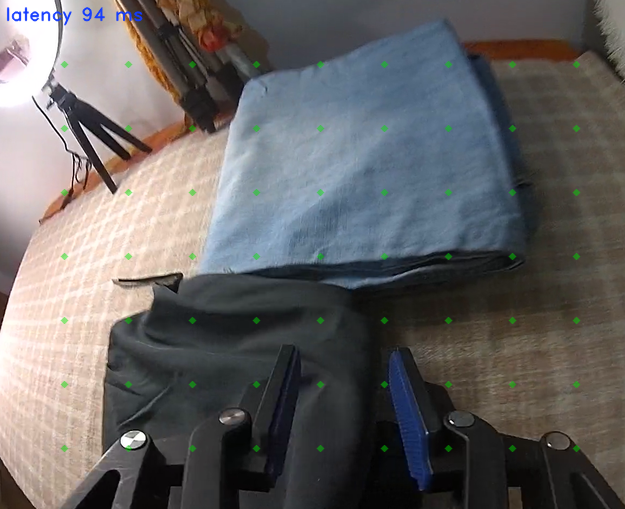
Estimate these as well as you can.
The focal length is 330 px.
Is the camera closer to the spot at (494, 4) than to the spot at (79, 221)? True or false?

True.

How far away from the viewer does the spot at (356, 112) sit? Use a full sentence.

In camera coordinates, the spot at (356, 112) has a depth of 245 mm.

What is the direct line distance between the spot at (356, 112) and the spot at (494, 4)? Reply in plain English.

Straight-line distance, the spot at (356, 112) to the spot at (494, 4): 264 mm.

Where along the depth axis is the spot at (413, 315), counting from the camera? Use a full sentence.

The z-distance from the camera to the spot at (413, 315) is 192 mm.

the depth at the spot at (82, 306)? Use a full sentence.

The image puts the spot at (82, 306) at a depth of 353 mm.

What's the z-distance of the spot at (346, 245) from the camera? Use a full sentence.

From the lens, the spot at (346, 245) is about 196 mm away.

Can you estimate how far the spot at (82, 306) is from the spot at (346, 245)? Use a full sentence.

Going straight from the spot at (346, 245) to the spot at (82, 306) covers 362 mm.

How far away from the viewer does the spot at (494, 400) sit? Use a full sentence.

From the lens, the spot at (494, 400) is about 147 mm away.

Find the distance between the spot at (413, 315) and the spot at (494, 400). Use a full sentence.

The distance separating the spot at (413, 315) and the spot at (494, 400) is roughly 71 mm.

